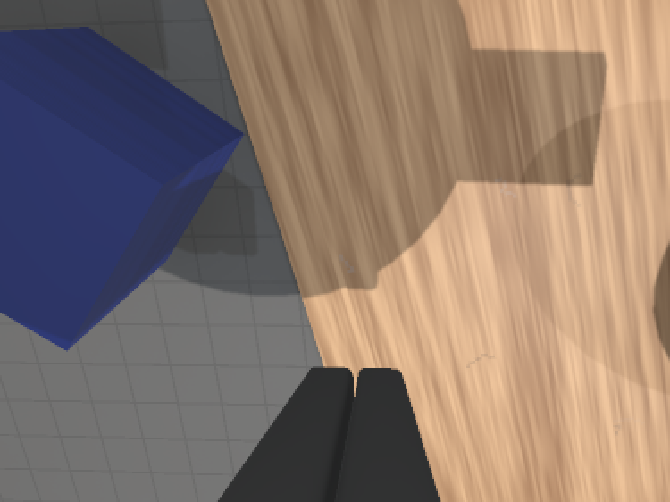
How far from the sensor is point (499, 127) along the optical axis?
103mm

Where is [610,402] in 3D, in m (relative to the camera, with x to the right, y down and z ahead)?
(0.062, 0.034, 0.123)

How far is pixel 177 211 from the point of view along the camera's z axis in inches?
4.16

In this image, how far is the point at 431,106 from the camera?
104mm

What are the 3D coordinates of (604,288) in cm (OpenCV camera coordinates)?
(5.6, 0.8, 11.2)

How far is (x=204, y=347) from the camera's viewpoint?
0.452 feet

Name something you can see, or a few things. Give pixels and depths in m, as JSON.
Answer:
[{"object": "block", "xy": [45, 174], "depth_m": 0.086}]

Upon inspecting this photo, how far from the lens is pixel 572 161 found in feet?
0.339

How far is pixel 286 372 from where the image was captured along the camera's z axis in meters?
0.137

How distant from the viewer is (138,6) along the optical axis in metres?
0.109

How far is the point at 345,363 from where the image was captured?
0.131 meters
